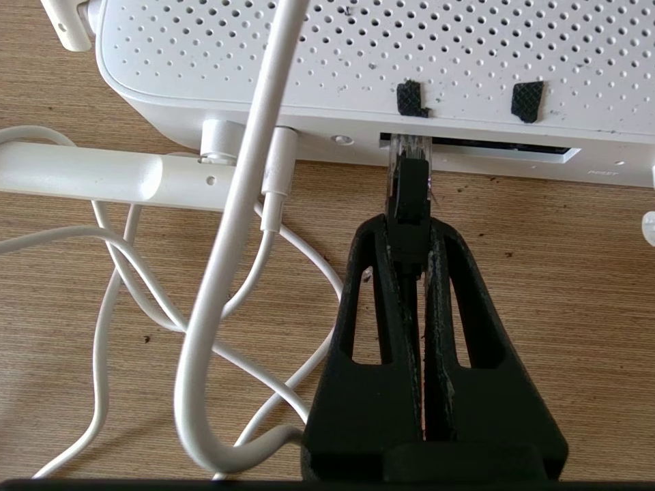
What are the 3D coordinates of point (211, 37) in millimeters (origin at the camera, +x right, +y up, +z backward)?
(-33, 60, -132)

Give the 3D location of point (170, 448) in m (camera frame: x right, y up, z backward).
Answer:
(-0.052, -0.068, -0.153)

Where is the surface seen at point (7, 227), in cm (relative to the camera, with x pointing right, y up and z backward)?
(-11.7, 0.7, -17.3)

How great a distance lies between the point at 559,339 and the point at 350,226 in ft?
0.27

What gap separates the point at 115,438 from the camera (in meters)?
0.15

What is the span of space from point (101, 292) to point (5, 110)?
0.266 ft

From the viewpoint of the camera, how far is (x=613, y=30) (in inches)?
4.64

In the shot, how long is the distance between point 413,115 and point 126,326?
0.12m

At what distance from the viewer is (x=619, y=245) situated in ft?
0.48

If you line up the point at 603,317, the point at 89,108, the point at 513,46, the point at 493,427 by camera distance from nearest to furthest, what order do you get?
the point at 493,427 < the point at 513,46 < the point at 603,317 < the point at 89,108

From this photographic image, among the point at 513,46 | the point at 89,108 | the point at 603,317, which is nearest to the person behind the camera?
the point at 513,46

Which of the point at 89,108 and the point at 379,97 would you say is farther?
the point at 89,108

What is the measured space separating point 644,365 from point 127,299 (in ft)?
0.59

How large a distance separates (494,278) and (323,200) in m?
0.07

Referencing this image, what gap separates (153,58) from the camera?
13.3 centimetres

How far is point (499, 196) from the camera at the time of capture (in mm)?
154

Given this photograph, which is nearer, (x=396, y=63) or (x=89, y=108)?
(x=396, y=63)

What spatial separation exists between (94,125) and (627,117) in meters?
0.18

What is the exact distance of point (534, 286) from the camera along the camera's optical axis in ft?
0.48

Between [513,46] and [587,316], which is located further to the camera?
[587,316]

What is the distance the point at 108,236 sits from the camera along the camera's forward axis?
0.482ft

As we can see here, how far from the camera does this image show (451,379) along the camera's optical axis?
3.05 inches

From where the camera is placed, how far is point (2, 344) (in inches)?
6.51
